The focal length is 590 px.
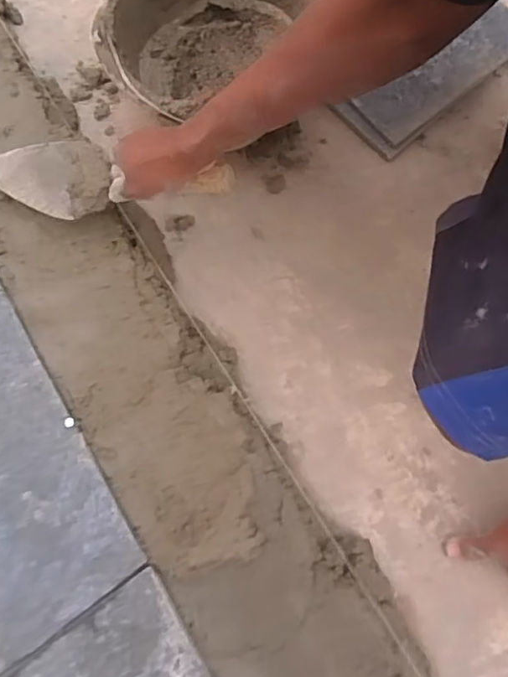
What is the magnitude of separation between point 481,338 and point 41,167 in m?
0.504

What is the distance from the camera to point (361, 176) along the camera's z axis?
2.453 ft

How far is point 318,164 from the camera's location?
0.751 meters

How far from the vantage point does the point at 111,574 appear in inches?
24.29

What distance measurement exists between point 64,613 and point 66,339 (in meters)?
0.242

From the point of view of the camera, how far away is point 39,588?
2.016ft

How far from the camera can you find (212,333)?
725mm

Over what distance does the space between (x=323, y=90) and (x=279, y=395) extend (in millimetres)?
376

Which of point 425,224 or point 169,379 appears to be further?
point 425,224

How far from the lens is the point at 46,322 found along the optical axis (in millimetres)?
660

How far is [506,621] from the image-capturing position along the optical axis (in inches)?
26.69

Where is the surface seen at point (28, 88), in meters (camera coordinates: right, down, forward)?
(-0.288, -0.327, 0.715)

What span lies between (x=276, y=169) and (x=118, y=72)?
0.246m

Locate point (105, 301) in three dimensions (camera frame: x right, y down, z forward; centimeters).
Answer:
(-16.0, -5.4, 66.6)

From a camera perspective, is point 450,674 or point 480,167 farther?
point 480,167

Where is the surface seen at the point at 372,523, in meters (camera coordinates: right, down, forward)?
(0.130, 0.177, 0.693)

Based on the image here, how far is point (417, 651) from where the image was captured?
0.647 meters

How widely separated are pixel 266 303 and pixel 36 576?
34.2 centimetres

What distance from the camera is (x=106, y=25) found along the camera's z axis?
589 mm

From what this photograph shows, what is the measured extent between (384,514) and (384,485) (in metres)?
0.027
